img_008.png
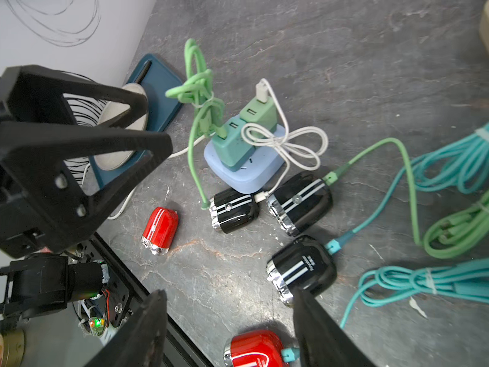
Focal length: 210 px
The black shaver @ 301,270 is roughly 7 cm across.
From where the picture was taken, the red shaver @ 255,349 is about 23 cm away.
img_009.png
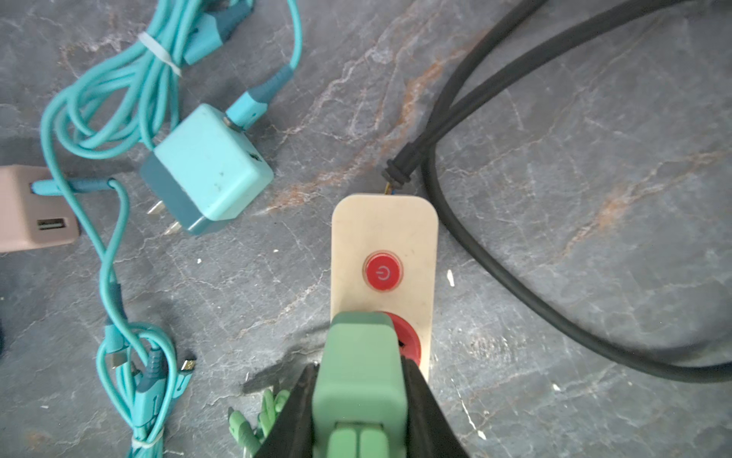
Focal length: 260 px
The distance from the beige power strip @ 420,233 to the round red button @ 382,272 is 2 cm.
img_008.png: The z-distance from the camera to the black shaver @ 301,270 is 22 cm.
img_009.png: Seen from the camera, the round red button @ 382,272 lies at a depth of 11 cm.
